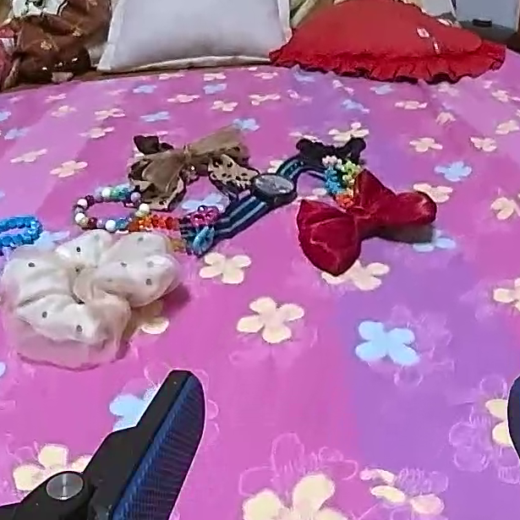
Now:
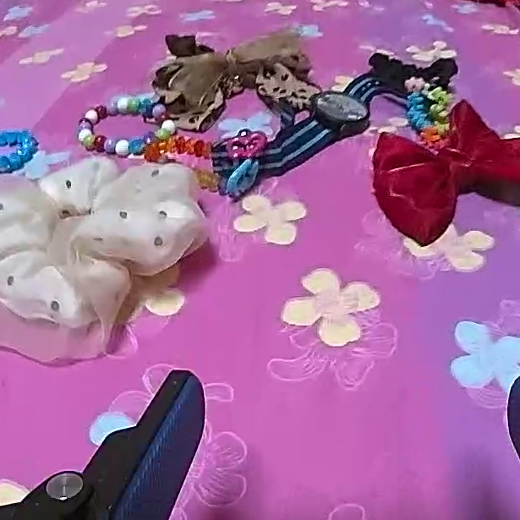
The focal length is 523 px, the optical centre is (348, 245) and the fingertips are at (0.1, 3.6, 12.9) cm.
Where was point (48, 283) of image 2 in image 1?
[73, 314]
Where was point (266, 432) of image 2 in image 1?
[230, 397]
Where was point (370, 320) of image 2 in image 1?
[298, 325]
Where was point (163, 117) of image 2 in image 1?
[139, 201]
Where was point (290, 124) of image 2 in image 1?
[236, 200]
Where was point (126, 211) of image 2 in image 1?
[125, 263]
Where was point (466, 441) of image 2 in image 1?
[366, 393]
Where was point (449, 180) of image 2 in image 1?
[354, 229]
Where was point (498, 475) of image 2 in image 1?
[389, 414]
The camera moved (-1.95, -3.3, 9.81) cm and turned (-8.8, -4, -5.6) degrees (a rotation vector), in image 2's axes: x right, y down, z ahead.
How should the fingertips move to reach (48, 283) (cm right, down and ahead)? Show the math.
Same point in image 1: (73, 314)
Lens distortion: significant, but it mostly cancels in the depth
Without the rotation = (73, 314) rotated by (8.8, 4, 5.6) degrees = (118, 208)
Parallax in y = 208 - 283 = -75 px
Pixels from centre = 208 - 245 = -37 px
Depth = (focal length * move down - pixels from centre * move ahead) / parallax = (523 * (-3.3) - (-37) * 9.81) / (-75) = (-1725.9 - (-362.97)) / (-75) = -1362.93 / (-75) = 18.2 cm
Right of the camera: about -11.8 cm
Down from the camera: about 1.5 cm
From the fingertips = (right, down, depth) - fingertips = (-11.8, 1.5, 18.2) - (0.1, 3.6, 12.9) = (-11.9, -2.1, 5.3) cm
Is that point where the fingertips would close? no
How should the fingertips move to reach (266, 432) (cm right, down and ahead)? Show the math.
Same point in image 1: (230, 397)
Lens distortion: significant, but it mostly cancels in the depth
Without the rotation = (230, 397) rotated by (8.8, 4, 5.6) degrees = (261, 302)
Parallax in y = 302 - 432 = -130 px
Pixels from centre = 302 - 245 = 57 px
Depth = (focal length * move down - pixels from centre * move ahead) / parallax = (523 * (-3.3) - 57 * 9.81) / (-130) = (-1725.9 - 559.17) / (-130) = -2285.07 / (-130) = 17.6 cm
Right of the camera: about -2.9 cm
Down from the camera: about 6.6 cm
From the fingertips = (right, down, depth) - fingertips = (-2.9, 6.6, 17.6) - (0.1, 3.6, 12.9) = (-3.0, 3.0, 4.7) cm
Is that point where the fingertips would close? no
